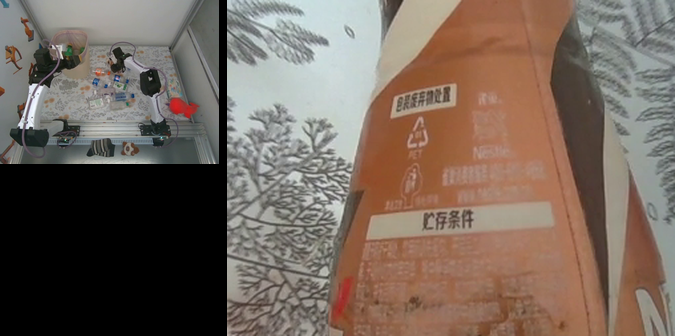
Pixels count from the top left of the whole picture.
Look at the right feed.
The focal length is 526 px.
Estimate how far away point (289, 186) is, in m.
0.140
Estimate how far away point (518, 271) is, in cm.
6.5
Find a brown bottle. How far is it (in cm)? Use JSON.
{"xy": [484, 254], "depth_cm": 6.6}
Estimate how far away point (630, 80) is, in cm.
14.8
